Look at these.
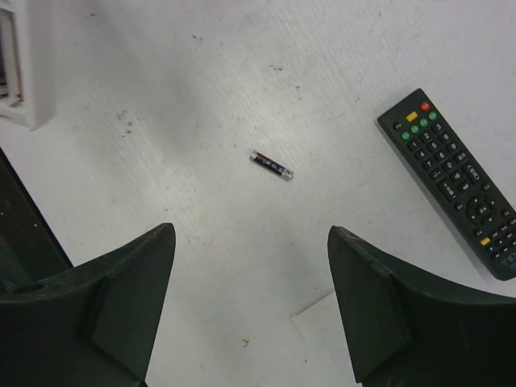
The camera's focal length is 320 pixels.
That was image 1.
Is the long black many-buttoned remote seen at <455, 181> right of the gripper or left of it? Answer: right
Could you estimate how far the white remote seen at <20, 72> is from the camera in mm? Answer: 146
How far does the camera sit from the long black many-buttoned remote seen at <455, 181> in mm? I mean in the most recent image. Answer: 275
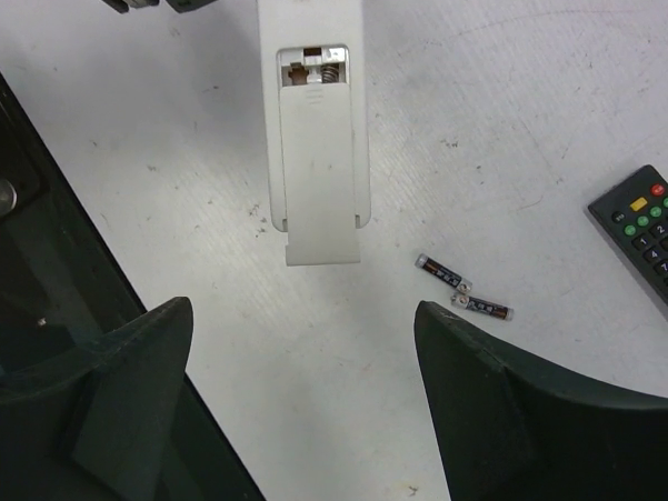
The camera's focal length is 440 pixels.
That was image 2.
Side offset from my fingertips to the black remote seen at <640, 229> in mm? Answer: 223 right
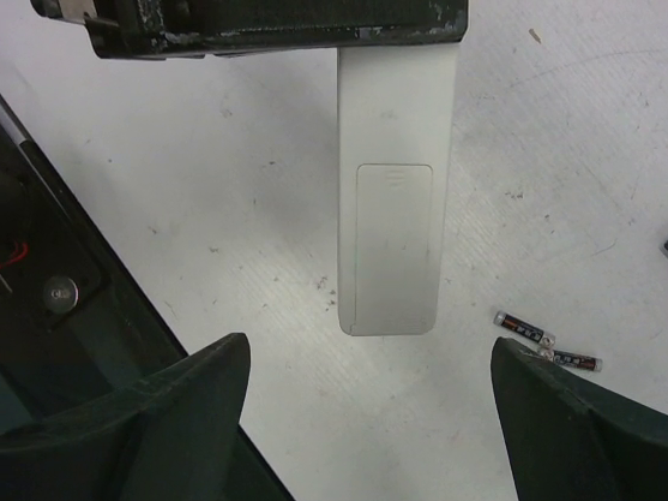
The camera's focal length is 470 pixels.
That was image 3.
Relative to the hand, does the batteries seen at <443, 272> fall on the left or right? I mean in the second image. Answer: right
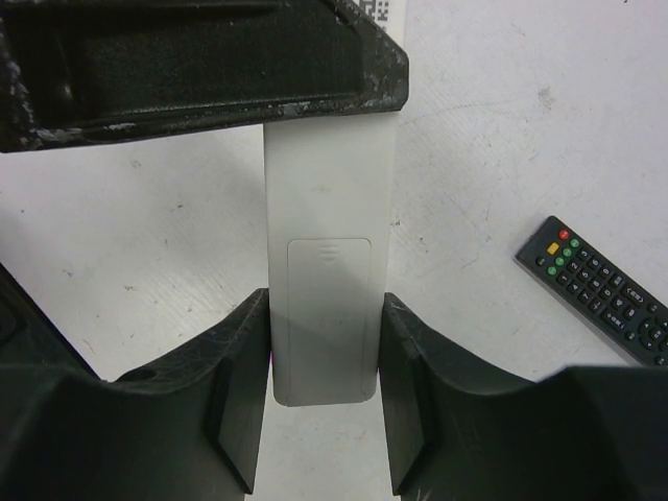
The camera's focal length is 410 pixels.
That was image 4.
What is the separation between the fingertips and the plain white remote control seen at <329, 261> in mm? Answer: 34
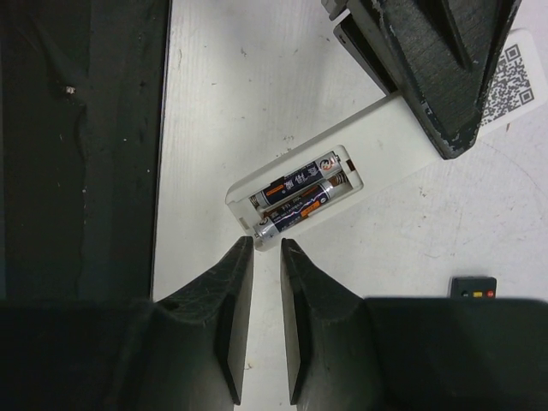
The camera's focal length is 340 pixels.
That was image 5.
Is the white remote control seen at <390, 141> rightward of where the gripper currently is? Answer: yep
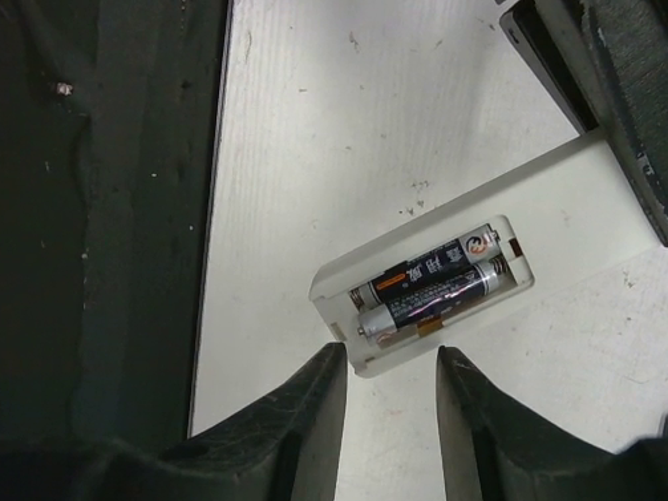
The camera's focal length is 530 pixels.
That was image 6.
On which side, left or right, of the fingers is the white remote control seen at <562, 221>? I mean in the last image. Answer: right
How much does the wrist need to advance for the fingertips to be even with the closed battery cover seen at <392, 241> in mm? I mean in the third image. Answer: 30
